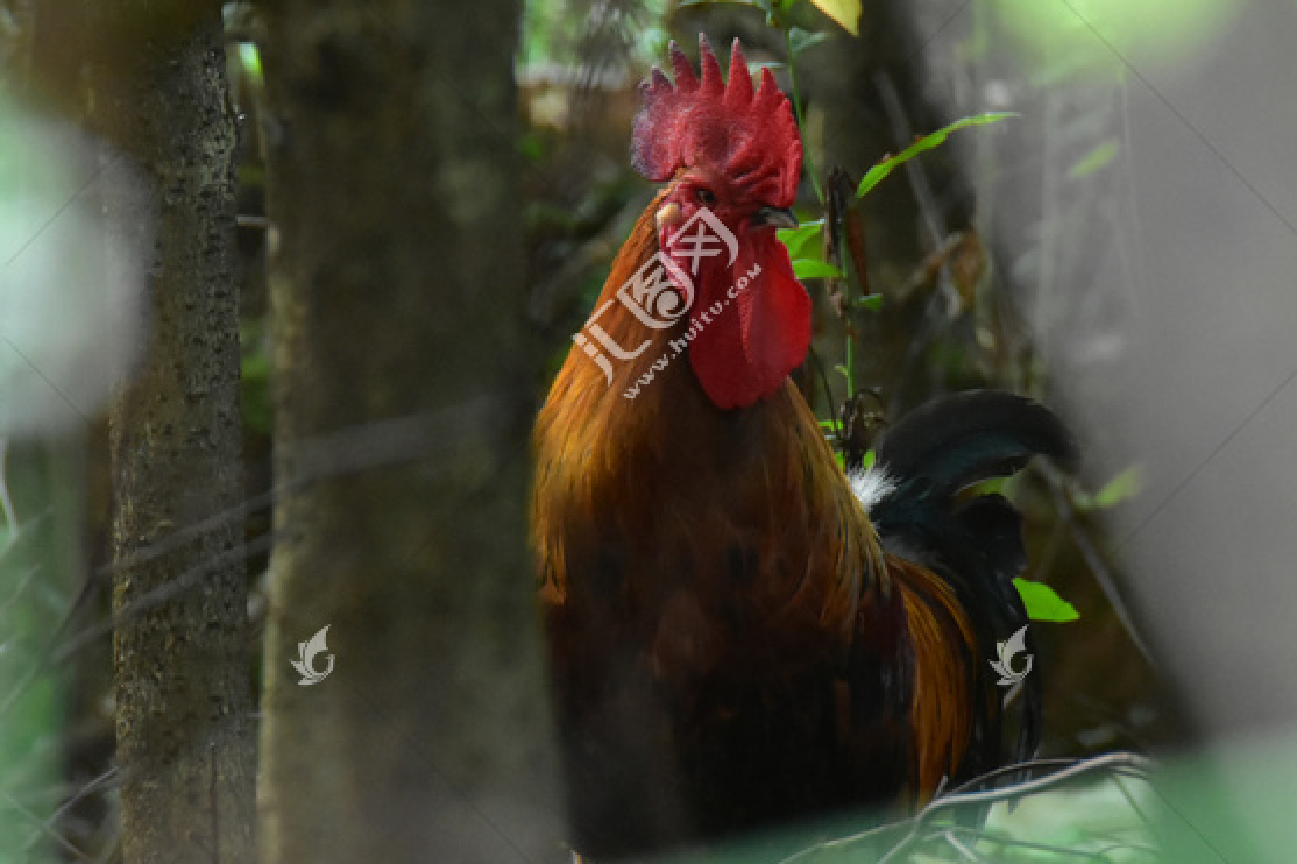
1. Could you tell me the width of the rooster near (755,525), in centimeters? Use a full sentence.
Side to side, the width of the rooster near (755,525) is about 25.0cm.
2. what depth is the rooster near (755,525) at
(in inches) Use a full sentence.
The distance between the lens and the rooster near (755,525) is 30.3in.
